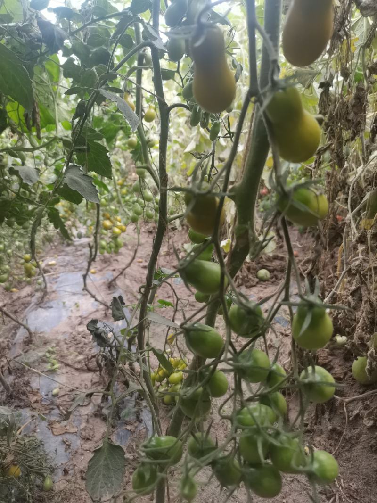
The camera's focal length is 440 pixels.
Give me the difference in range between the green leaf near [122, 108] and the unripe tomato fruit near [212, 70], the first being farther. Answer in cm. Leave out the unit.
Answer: 19.4
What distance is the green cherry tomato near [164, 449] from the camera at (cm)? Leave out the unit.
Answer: 28.8
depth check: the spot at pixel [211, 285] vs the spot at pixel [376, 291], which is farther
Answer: spot at pixel [376, 291]
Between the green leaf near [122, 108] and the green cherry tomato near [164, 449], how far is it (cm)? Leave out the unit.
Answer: 30.6
